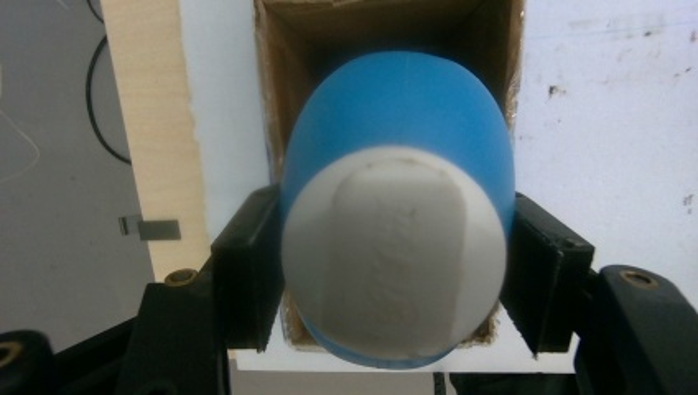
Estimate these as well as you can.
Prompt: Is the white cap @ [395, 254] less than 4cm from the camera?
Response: Nope.

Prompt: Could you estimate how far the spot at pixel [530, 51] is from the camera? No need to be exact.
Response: About 28cm.

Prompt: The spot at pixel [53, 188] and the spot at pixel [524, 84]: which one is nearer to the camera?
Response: The spot at pixel [524, 84].

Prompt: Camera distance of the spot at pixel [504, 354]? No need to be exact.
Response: About 34cm.

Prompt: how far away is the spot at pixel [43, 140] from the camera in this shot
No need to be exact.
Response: About 111cm.

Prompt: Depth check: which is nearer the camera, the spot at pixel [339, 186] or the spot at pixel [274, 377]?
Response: The spot at pixel [339, 186].

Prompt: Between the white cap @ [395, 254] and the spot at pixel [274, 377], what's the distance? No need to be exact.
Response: About 123cm.

